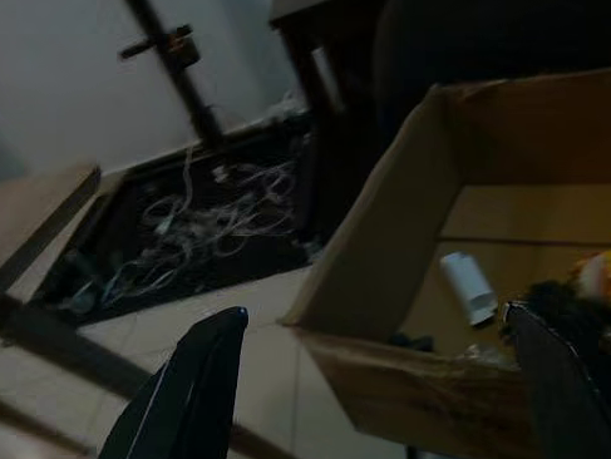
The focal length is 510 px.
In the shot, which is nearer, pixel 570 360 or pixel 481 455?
pixel 570 360

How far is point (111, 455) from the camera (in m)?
0.070

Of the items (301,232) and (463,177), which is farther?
(301,232)

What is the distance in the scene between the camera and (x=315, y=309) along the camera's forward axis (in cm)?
46.9

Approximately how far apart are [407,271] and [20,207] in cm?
43.2

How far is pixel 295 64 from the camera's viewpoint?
892mm

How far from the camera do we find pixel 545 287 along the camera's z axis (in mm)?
515

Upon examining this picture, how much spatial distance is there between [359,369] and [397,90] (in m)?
0.454

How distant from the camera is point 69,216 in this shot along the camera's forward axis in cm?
51.0

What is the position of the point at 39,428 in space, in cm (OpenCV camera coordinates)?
(-54.6, 41.0, 106.7)

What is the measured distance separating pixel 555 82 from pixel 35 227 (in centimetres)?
60.4

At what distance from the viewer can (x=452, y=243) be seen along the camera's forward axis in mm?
699

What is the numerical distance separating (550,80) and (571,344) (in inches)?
25.15

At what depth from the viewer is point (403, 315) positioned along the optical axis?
2.029 feet

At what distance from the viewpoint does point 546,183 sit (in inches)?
28.26

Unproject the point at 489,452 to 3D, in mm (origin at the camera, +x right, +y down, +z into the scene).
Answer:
(163, 196, 429)

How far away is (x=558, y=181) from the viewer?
0.708m

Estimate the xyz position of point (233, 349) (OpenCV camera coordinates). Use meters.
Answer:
(-0.014, 0.023, 0.099)

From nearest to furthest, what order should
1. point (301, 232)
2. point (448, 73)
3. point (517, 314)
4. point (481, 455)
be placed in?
point (517, 314)
point (481, 455)
point (448, 73)
point (301, 232)

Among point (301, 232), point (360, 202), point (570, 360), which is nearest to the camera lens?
point (570, 360)

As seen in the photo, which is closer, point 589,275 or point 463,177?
point 589,275

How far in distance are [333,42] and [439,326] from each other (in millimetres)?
533

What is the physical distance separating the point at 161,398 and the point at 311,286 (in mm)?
396
